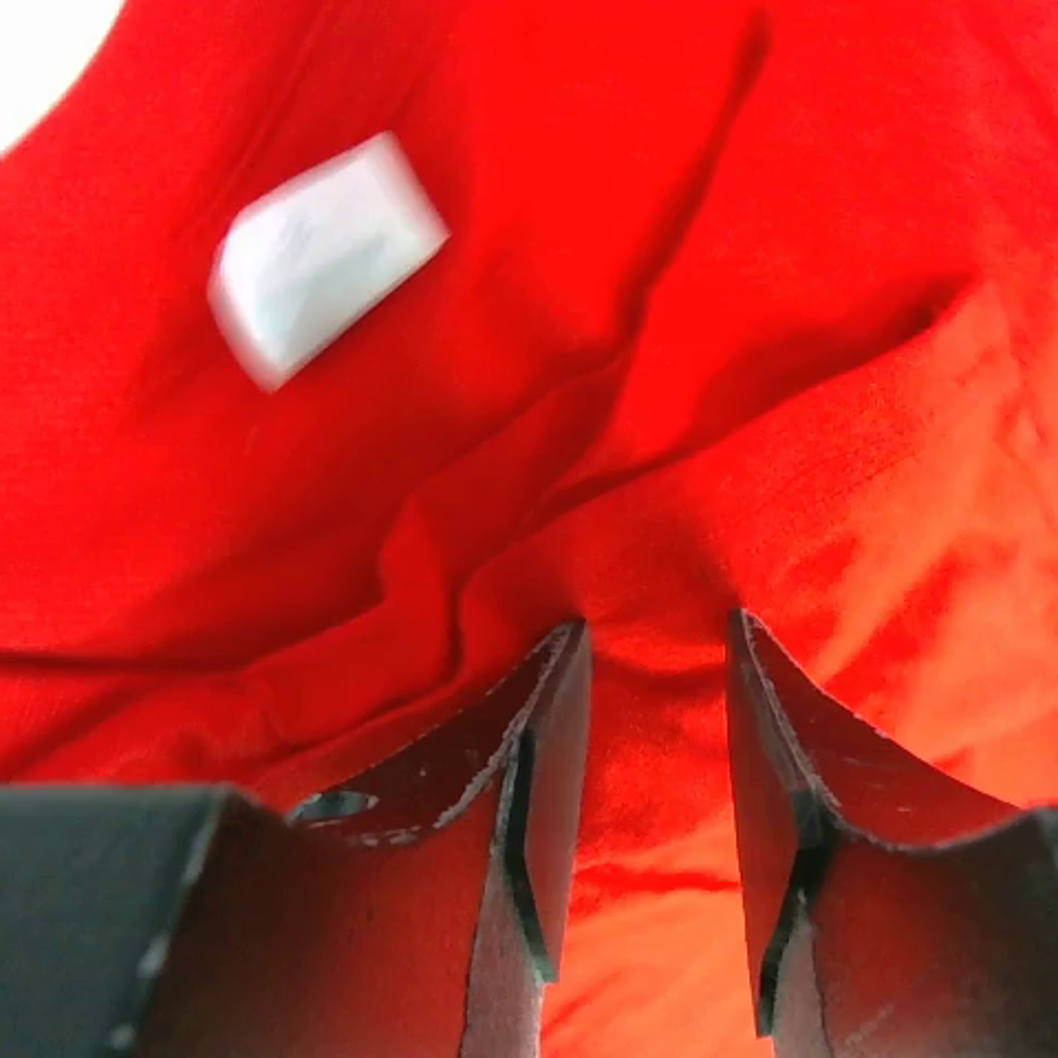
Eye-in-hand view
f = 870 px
Query: Can you estimate how long the white label is?
[a] 0.009 m [b] 0.034 m [c] 0.066 m [d] 0.017 m
Result: b
Query: What depth does the camera see the white label at?
[a] 0.061 m [b] 0.117 m [c] 0.031 m [d] 0.016 m
Result: b
